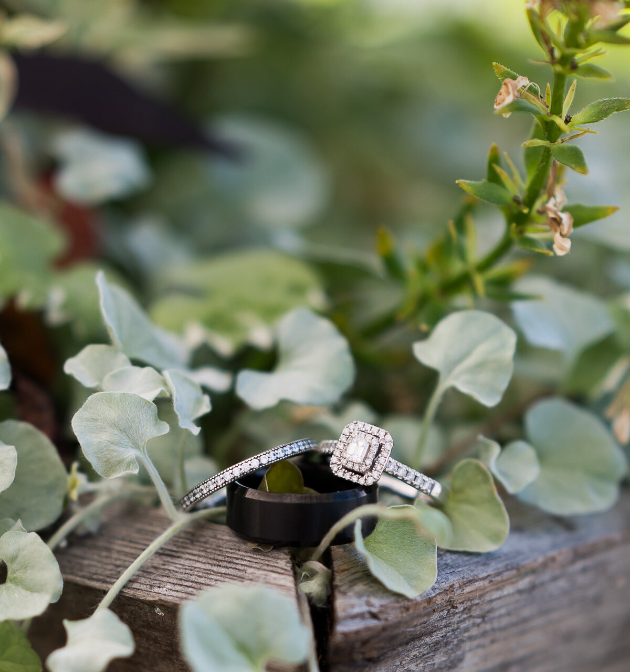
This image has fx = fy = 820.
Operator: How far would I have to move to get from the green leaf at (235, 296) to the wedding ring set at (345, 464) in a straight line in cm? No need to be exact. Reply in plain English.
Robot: I'd say 6 cm.
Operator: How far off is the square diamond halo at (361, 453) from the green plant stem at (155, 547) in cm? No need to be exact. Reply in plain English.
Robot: Approximately 3 cm.
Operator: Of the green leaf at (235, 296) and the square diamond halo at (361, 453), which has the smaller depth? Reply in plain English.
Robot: Should be the square diamond halo.
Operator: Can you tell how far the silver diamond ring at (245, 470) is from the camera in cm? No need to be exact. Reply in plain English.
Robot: It's roughly 12 cm from the lens.
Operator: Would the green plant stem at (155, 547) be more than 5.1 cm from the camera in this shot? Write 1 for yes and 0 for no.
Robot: 1
